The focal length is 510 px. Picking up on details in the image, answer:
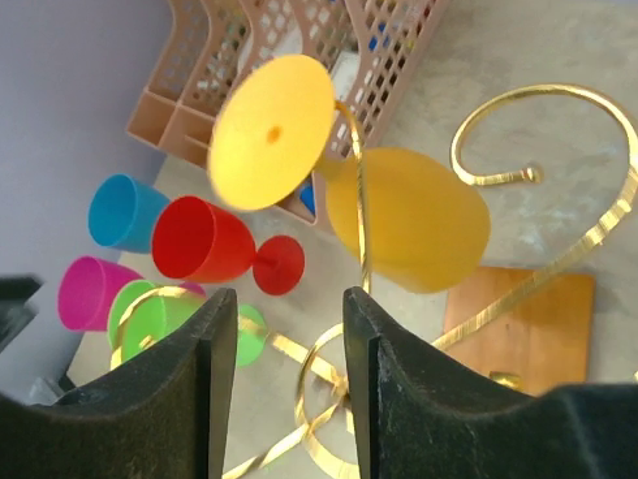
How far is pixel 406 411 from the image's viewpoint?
70mm

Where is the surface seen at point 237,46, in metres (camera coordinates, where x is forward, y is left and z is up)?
(0.686, 0.110, 0.261)

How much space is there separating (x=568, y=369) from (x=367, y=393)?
0.385 meters

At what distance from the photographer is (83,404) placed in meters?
0.068

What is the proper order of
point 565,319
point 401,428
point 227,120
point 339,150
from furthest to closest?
point 339,150
point 565,319
point 227,120
point 401,428

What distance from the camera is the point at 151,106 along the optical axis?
27.46 inches

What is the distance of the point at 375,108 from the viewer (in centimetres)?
56.4

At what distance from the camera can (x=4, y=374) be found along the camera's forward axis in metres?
0.751

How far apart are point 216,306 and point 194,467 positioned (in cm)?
4.6

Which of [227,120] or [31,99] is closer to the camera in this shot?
[227,120]

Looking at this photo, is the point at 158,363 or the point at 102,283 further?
the point at 102,283

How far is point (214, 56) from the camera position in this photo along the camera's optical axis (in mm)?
665

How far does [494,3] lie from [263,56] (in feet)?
0.864

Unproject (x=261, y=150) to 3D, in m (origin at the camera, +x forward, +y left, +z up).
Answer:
(0.233, 0.027, 0.041)

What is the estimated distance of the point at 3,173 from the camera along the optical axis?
640 millimetres

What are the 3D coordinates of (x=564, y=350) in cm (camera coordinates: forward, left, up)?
(42.8, -20.2, -9.2)

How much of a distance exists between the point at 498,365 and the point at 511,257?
0.102 meters

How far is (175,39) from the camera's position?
69.2cm

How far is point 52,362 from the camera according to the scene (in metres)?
0.806

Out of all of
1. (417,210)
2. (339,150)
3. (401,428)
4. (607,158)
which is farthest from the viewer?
(339,150)

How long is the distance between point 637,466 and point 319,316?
1.801 feet

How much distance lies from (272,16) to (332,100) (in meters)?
0.453

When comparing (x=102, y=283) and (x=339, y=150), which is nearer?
(x=339, y=150)
